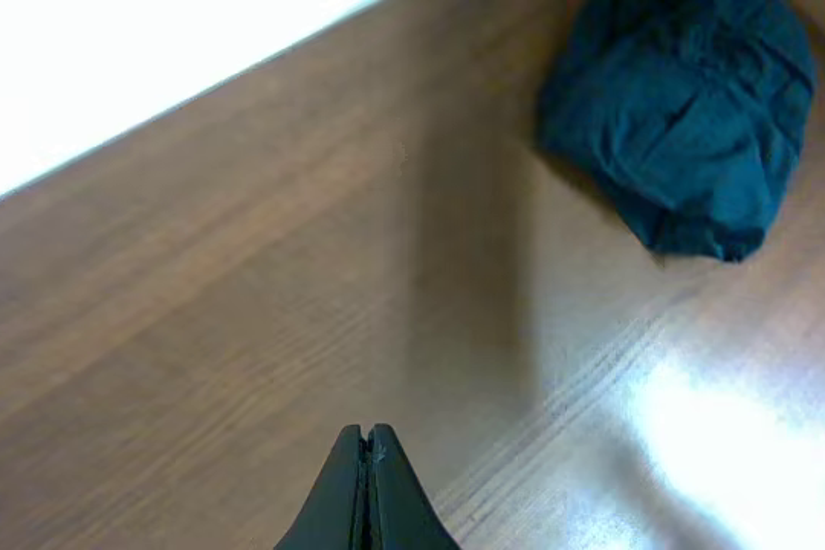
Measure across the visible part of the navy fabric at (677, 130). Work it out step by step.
Real size ≈ 25.6 cm
Endpoints: (538, 130), (802, 130)
Apparent size = 802 − 538 = 264 px
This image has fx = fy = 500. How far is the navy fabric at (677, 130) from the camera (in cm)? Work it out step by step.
Depth = focal length × real size ÷ apparent size = 500 × 25.6 ÷ 264 = 48.5 cm
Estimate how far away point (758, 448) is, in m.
0.437
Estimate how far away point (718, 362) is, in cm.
45.4
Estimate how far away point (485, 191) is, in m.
0.457
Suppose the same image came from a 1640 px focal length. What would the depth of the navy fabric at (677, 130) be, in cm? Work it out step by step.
Depth = focal length × real size ÷ apparent size = 1640 × 25.6 ÷ 264 = 159.0 cm
